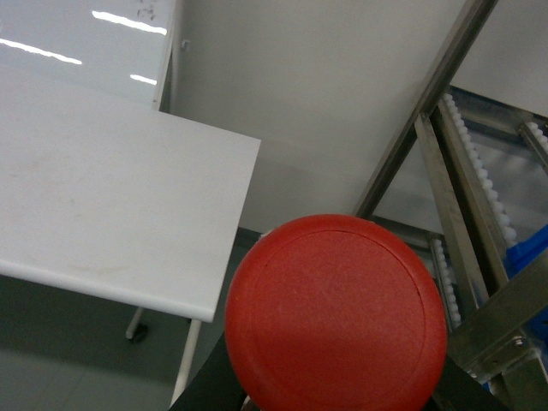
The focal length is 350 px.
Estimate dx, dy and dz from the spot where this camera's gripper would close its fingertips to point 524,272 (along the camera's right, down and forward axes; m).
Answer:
(0.311, 0.058, 0.345)

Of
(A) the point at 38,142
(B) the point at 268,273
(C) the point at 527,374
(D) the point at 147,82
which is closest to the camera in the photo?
(B) the point at 268,273

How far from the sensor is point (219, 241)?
54.1 cm

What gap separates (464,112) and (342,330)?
3.985 ft

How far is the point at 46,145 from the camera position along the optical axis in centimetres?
60.3

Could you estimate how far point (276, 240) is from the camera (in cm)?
6.5

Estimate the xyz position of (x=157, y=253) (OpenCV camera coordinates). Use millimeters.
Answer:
(-174, 60, 492)

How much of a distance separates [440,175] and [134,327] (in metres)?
0.97

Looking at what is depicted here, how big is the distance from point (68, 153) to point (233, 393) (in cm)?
66.6

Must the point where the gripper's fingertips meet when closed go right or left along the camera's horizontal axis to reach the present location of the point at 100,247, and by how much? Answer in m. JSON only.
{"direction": "left", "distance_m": 0.254}

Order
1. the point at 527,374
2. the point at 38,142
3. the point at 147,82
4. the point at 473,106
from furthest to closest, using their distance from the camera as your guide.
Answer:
the point at 473,106 > the point at 147,82 > the point at 38,142 > the point at 527,374

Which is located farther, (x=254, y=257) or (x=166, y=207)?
(x=166, y=207)

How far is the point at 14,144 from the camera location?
58.3 cm

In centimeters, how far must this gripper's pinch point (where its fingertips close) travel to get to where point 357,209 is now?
108.8

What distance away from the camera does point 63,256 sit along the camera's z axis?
0.45 metres

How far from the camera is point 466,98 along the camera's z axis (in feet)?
3.50

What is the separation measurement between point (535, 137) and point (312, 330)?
1.25 m

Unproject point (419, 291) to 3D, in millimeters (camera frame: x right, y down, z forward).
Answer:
(26, 15, 64)

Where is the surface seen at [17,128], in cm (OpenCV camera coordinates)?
(-46.9, -14.7, 61.6)

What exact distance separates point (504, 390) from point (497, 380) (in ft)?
0.06

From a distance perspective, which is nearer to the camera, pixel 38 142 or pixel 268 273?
pixel 268 273

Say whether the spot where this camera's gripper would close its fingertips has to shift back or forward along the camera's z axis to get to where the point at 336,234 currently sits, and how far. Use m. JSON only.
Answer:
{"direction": "back", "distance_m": 0.035}

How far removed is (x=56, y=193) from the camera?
524 millimetres

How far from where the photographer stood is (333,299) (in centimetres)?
6.4

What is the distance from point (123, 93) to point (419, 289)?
88.3cm

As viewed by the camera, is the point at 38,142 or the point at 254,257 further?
the point at 38,142

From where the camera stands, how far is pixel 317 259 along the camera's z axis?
0.07 metres
